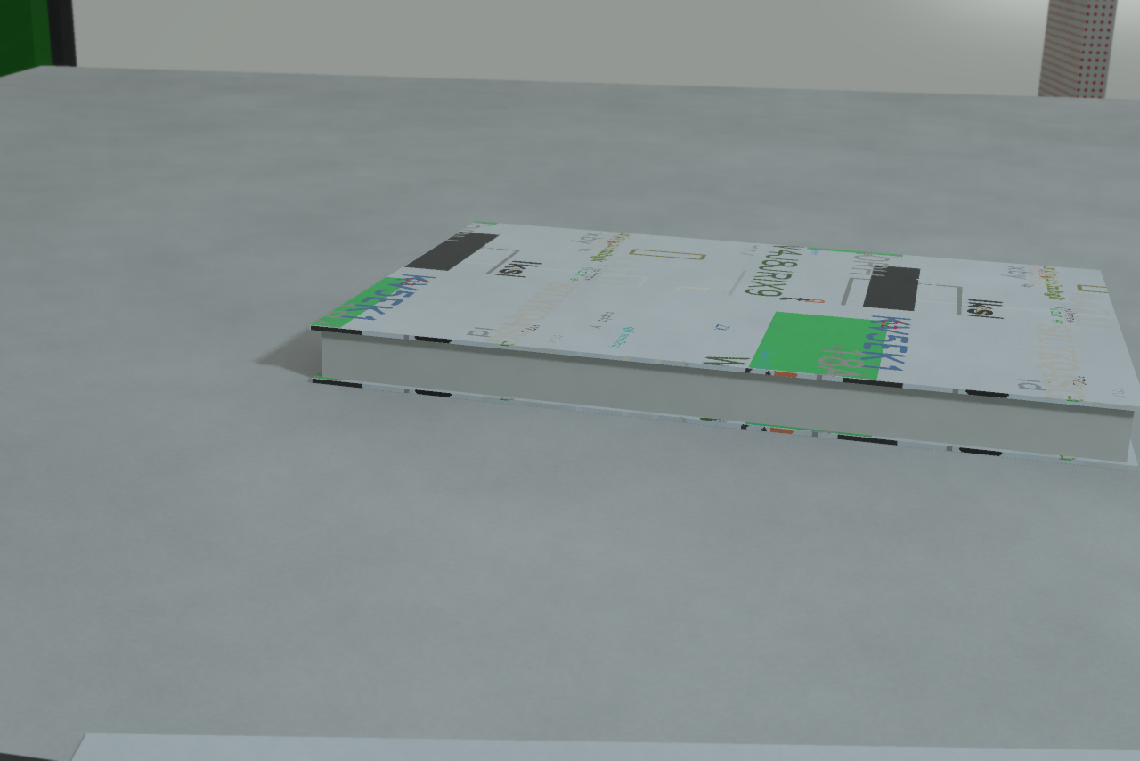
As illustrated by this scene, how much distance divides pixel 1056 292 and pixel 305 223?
0.237 meters

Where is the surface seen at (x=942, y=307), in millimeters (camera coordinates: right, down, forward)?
(87, -17, 352)

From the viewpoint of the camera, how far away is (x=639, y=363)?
31.0 cm

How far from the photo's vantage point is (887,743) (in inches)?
7.60

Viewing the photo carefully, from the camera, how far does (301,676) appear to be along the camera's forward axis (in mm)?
206

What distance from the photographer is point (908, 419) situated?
0.299 m

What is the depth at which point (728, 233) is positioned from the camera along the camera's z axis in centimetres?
48.6

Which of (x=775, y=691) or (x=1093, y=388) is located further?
(x=1093, y=388)

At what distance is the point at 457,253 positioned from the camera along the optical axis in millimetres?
393

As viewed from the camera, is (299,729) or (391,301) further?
(391,301)

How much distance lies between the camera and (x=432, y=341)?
318mm

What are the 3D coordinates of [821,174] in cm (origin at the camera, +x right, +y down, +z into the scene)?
(10.0, -8.2, 59.7)

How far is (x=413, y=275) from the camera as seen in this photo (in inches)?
14.51

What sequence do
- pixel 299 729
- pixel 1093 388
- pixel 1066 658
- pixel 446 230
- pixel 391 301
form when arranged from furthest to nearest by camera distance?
1. pixel 446 230
2. pixel 391 301
3. pixel 1093 388
4. pixel 1066 658
5. pixel 299 729

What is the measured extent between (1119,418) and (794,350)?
66 mm

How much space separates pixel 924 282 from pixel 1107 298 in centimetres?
4.3

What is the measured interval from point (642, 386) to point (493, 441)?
0.115 feet
